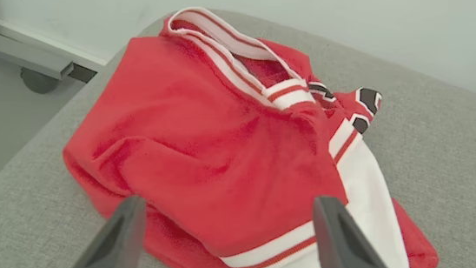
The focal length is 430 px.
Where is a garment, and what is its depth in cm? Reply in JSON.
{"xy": [220, 134], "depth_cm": 25.9}
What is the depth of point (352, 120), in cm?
27.7
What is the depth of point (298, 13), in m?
0.581
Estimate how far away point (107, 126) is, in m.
0.258
